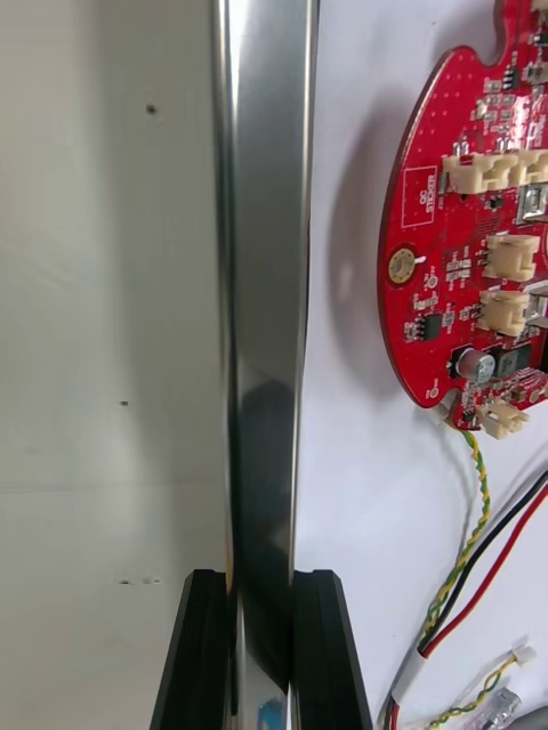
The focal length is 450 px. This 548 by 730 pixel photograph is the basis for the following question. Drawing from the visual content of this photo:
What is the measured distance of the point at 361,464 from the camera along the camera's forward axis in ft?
0.437

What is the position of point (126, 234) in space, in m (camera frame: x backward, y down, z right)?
(-0.093, -0.027, -0.029)

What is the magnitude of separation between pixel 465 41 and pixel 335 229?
4.7 cm

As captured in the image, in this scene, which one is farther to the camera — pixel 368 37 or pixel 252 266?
pixel 368 37

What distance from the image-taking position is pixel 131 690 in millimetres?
149

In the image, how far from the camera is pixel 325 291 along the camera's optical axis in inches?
4.29

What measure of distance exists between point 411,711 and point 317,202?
218 mm

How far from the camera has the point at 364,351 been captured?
0.389ft

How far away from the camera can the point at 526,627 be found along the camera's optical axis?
193mm

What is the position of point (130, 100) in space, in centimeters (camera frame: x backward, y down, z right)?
(-8.4, -5.0, -2.5)

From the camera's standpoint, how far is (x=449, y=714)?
20.5cm

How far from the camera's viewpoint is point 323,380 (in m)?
0.119

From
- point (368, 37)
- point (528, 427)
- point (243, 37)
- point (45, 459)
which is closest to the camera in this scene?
point (243, 37)

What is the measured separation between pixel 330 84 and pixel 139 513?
0.370ft

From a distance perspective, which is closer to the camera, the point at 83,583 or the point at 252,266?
the point at 252,266

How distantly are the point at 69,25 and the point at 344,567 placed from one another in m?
0.158

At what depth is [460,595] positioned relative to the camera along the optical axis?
173mm
